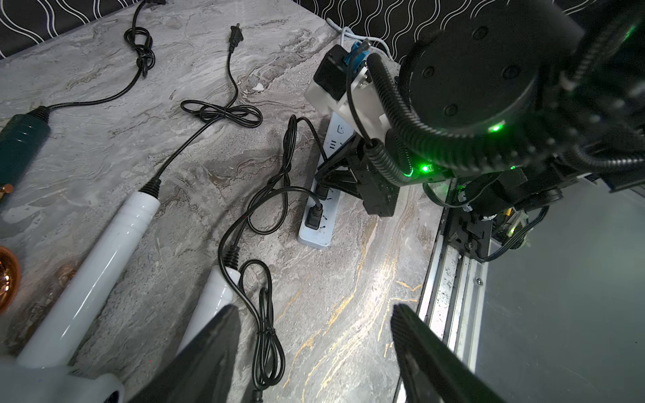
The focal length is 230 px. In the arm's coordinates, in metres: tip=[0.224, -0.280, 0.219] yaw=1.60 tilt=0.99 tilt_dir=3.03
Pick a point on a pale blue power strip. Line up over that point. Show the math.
Pale blue power strip: pixel (316, 238)
Spot straight below the gripper: (283, 321)
Offset right in the image ≈ 0.037 m
Offset up in the image ≈ 0.091 m
Image right, in the arm's axes = (cos(yaw), sin(yaw)) = (cos(1.60), sin(1.60)) = (-0.029, 1.000)
Image up, in the arm's axes = (-sin(yaw), cos(yaw)) = (-1.000, -0.029)
Move = offset right × image right + offset up × image up = 0.037 × (-0.029, 1.000) + 0.091 × (-1.000, -0.029) = (-0.092, 0.034) m
Target = tip + move = (0.224, -0.280) + (-0.092, 0.034) = (0.132, -0.246) m
Length of the move = √((-0.092)² + 0.034²) = 0.098 m
Already lined up (within 0.02 m)? 0.098 ≥ 0.02, so no
